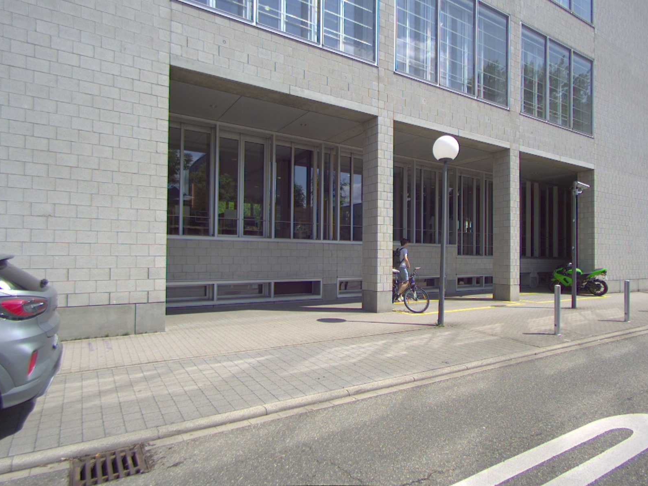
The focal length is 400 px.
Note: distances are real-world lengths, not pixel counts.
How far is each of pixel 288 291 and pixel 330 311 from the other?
2819 mm

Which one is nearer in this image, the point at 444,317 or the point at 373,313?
the point at 444,317

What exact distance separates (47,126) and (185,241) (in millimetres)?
4105

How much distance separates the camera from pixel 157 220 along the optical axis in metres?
7.26

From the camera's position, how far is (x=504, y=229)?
12770 mm

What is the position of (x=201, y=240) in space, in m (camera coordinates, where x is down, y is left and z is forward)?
(-0.05, 3.12, 10.26)

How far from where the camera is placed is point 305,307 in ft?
33.4

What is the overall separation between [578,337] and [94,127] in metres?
9.21

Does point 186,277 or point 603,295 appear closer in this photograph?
point 186,277

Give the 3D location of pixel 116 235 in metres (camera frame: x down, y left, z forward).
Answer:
(-0.12, 3.57, 6.91)

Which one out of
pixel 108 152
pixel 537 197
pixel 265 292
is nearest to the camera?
pixel 108 152

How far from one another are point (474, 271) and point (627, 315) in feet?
21.4

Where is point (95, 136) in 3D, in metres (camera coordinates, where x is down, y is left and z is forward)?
(-1.71, 3.82, 6.75)

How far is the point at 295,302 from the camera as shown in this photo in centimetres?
1112

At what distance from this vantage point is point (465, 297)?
41.2 ft

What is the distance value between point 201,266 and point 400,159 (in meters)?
7.97

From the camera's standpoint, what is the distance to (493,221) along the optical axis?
42.8ft

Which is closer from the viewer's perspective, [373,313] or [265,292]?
[373,313]

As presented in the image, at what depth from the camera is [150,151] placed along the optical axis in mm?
7220

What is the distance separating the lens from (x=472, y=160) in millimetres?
14688

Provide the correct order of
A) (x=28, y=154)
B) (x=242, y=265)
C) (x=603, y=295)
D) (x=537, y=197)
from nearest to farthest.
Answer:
(x=28, y=154) < (x=242, y=265) < (x=603, y=295) < (x=537, y=197)

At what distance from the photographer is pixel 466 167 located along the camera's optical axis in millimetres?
15658

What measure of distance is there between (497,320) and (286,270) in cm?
570
